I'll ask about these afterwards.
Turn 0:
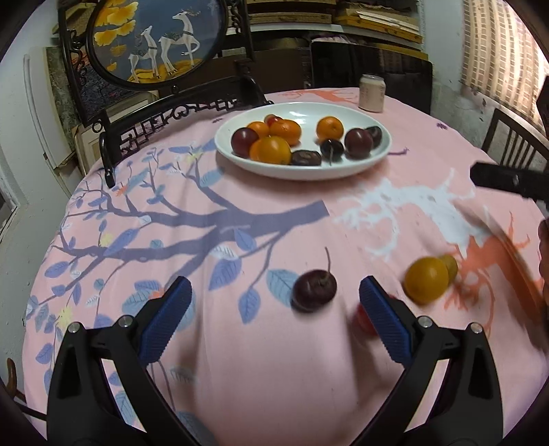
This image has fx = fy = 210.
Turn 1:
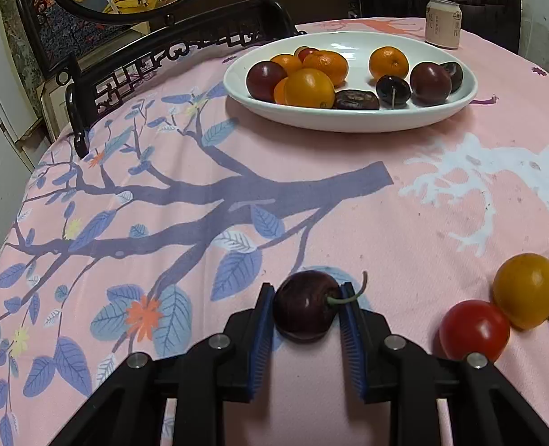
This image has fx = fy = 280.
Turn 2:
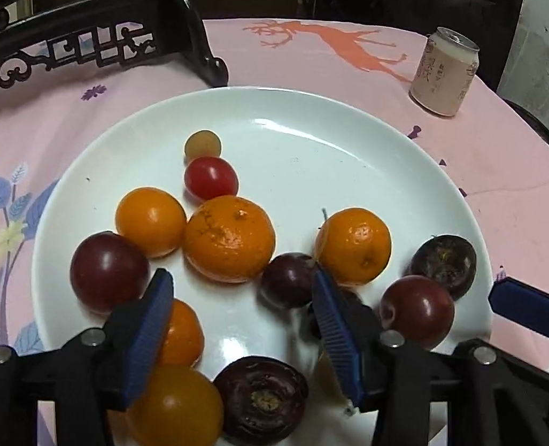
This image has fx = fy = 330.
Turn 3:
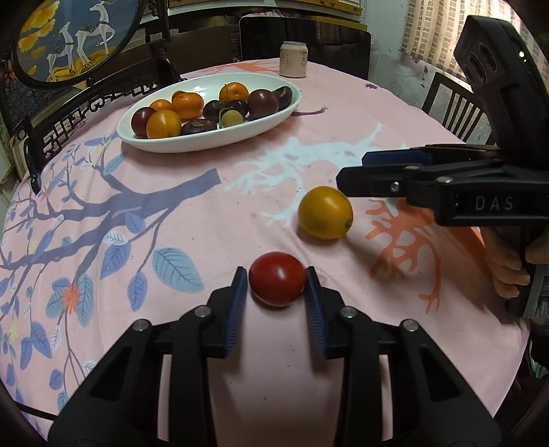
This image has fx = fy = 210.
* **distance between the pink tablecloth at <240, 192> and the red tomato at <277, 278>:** 91 mm
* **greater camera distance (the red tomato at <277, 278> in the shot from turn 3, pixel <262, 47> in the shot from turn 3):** pixel <262, 47> in the shot from turn 3
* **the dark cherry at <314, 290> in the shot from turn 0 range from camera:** 127 mm
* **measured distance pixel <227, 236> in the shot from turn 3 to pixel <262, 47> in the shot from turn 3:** 2732 mm
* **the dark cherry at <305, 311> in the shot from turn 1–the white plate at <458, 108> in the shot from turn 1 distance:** 181 mm
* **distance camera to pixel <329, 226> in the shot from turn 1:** 152 mm
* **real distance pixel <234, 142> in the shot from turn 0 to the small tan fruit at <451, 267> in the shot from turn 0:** 273 mm
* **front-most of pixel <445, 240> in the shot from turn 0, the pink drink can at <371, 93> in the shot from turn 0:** pixel <445, 240> in the shot from turn 0
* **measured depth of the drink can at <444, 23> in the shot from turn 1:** 300 mm
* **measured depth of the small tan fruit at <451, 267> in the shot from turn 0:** 122 mm
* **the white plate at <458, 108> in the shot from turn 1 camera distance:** 158 mm
